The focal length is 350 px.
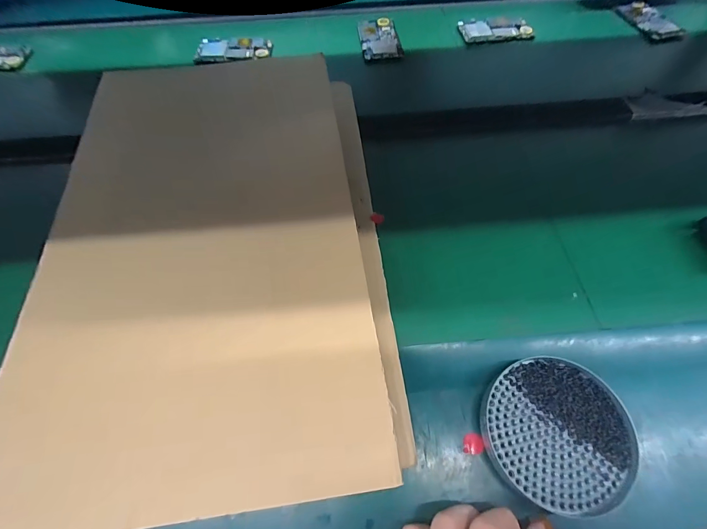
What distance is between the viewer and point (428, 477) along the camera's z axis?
0.922ft

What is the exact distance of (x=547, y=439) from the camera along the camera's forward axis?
0.935 feet

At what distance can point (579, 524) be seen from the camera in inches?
10.41

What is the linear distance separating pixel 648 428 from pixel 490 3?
739 mm

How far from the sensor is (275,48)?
598 mm

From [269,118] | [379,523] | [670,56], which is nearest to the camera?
[379,523]

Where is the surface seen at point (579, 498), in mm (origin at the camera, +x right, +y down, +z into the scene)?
(172, 178, 267)

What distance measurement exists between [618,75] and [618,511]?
0.822m

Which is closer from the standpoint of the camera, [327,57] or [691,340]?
[691,340]

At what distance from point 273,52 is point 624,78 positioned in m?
0.721

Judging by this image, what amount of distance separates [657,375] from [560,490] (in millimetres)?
144

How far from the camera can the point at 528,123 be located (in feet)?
2.085

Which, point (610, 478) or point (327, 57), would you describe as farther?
point (327, 57)

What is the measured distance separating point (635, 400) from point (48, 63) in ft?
3.031

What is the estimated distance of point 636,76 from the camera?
748 millimetres

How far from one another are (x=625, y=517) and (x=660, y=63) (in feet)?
3.012

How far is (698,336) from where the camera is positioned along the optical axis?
333 millimetres

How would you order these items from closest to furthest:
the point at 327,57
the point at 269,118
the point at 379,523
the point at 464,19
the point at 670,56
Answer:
1. the point at 379,523
2. the point at 269,118
3. the point at 327,57
4. the point at 464,19
5. the point at 670,56

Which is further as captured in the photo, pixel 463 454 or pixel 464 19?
pixel 464 19

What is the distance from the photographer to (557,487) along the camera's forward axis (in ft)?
0.886

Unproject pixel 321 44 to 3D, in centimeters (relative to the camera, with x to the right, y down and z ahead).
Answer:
(-5.4, -37.5, 59.7)

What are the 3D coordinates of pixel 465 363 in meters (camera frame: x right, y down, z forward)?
(0.103, 0.091, 0.324)

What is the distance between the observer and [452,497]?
27.6 centimetres
